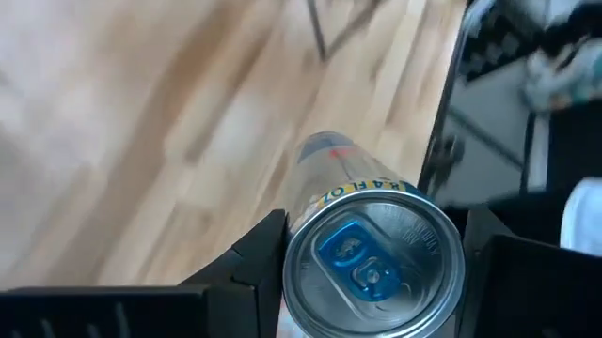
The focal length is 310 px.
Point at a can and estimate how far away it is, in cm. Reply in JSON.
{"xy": [372, 275], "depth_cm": 9.3}
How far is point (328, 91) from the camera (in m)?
0.464
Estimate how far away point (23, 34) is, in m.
0.314
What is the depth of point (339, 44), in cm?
48.8
